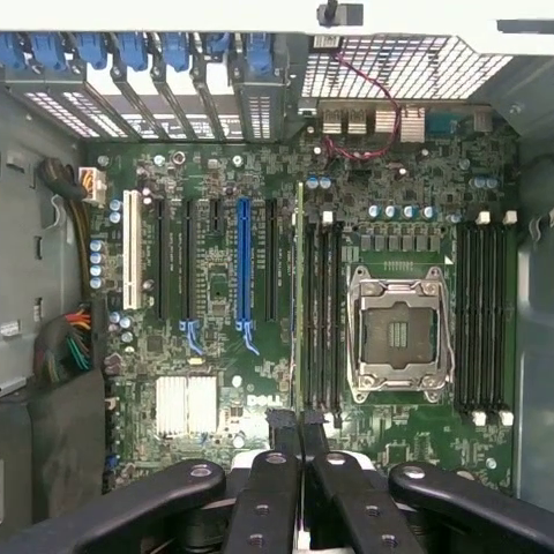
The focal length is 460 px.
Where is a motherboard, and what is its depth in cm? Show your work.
Pixel: (286, 239)
Edges: (106, 301), (513, 303)
Size in pixels = sqrt((513 - 106)^2 + (303 - 301)^2) = 407 px
Real size ≈ 30.6 cm
Distance = focal length * real size / size in pixels = 460 * 30.6 / 407 = 34.6 cm
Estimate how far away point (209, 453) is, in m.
0.343
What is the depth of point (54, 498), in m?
0.246
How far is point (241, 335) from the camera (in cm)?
34.2
